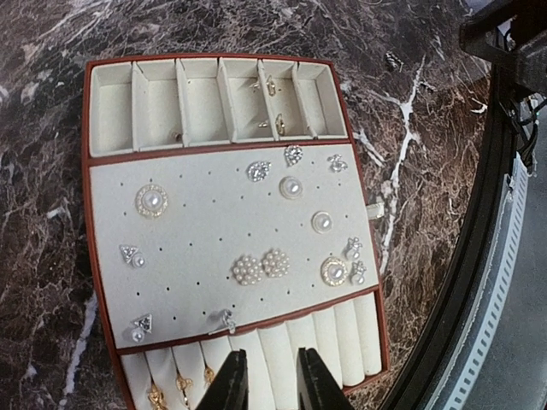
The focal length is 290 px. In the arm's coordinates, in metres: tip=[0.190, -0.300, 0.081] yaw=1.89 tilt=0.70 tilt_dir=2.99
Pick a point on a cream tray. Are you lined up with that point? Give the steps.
Cream tray: pixel (231, 235)
Where the gripper would land, going straight down: (240, 333)
Gap right in the picture ≈ -0.004 m
Gap up in the picture ≈ 0.049 m
Picture right, in the arm's axes = (cos(yaw), sin(yaw)) = (cos(1.89), sin(1.89)) = (-0.314, 0.949)
Picture up, in the arm's axes = (-sin(yaw), cos(yaw)) = (-0.949, -0.314)
Move = gap right × picture right + gap up × picture up = -0.004 × (-0.314, 0.949) + 0.049 × (-0.949, -0.314) = (-0.045, -0.019) m
Target = tip + move = (0.190, -0.300) + (-0.045, -0.019) = (0.145, -0.319) m
Distance to move = √((-0.045)² + (-0.019)²) = 0.049 m
Lined up (within 0.02 m)? 0.049 ≥ 0.02, so no
